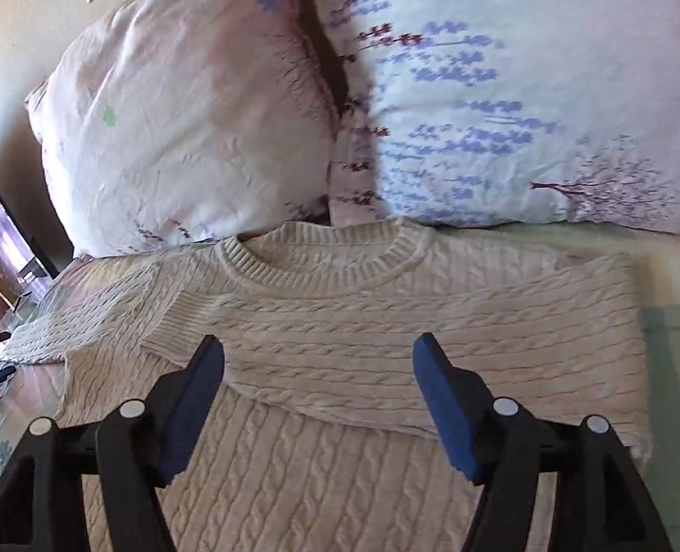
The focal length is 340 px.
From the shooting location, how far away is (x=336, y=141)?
1.012ft

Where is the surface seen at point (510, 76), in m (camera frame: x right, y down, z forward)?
(0.116, -0.131, 0.180)

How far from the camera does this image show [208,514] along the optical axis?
161 mm

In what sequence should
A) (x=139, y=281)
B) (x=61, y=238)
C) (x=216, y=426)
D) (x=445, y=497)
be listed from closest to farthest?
1. (x=445, y=497)
2. (x=216, y=426)
3. (x=139, y=281)
4. (x=61, y=238)

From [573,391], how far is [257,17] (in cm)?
34.9

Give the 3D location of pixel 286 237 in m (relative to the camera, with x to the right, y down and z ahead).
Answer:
(-0.053, -0.038, 0.335)

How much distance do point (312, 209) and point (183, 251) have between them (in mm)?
188

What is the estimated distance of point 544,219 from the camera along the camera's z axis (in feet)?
0.809

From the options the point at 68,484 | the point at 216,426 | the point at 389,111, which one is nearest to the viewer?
the point at 68,484

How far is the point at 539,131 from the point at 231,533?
1.056 feet

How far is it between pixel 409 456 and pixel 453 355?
70 millimetres

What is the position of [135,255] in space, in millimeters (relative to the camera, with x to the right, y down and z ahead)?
(-307, -27, 452)

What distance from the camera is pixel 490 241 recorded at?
261mm

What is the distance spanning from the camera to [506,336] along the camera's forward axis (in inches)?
7.90

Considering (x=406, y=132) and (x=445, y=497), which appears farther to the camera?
(x=406, y=132)

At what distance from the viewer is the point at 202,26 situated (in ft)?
0.689

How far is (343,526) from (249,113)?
0.988 ft

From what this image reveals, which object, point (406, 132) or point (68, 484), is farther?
point (406, 132)

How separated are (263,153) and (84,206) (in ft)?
0.945

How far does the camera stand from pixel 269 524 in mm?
153

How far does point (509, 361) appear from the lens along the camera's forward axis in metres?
0.188

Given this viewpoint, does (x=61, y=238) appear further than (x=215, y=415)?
Yes

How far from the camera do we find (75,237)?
43.7cm
